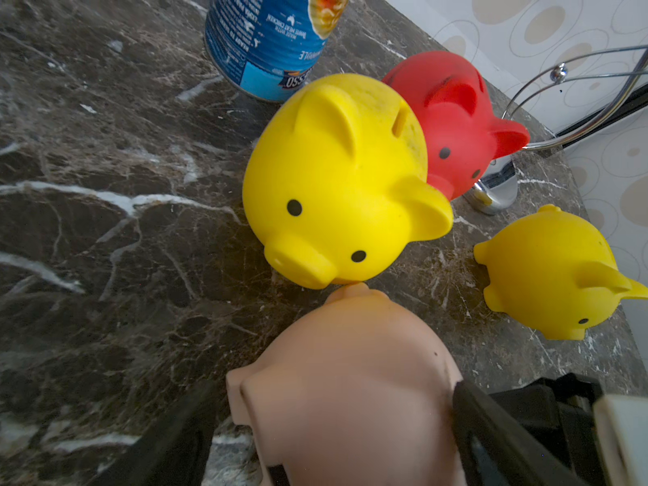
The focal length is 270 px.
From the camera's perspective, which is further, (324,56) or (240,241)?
(324,56)

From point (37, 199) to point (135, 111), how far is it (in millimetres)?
70

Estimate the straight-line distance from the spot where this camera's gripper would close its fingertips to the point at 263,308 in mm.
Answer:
90

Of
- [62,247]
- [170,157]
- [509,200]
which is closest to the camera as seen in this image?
[62,247]

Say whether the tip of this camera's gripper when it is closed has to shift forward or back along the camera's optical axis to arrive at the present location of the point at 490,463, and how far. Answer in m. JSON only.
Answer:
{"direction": "back", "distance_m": 0.017}

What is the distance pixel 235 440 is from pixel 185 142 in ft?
0.56

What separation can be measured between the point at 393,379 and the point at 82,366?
0.452ft

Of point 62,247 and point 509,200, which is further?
point 509,200

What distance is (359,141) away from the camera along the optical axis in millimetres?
107

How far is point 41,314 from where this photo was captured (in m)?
0.12

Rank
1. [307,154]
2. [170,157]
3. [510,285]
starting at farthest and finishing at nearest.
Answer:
[510,285], [170,157], [307,154]

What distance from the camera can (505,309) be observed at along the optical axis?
0.28m

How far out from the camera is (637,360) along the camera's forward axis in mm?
470

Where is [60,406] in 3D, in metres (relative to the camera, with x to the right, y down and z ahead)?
(-0.113, 0.065, 0.120)

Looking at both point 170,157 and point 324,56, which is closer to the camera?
point 170,157

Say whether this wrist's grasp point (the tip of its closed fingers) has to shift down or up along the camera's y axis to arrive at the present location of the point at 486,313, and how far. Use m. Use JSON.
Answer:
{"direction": "down", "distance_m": 0.021}

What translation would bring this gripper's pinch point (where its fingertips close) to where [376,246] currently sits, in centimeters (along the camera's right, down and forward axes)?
(2.1, -4.9, 3.0)

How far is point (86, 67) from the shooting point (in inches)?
6.52

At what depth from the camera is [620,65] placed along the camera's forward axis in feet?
1.73

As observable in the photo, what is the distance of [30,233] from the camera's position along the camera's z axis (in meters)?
0.13

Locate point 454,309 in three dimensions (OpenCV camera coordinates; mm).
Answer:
(128, 61, 264)

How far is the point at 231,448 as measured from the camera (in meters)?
0.14

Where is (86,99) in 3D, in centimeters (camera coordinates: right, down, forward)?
(-13.6, -7.7, 16.0)

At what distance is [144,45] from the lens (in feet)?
0.61

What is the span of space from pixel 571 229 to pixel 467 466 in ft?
0.82

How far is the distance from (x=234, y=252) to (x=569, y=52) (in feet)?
2.36

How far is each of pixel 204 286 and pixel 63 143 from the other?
0.333 feet
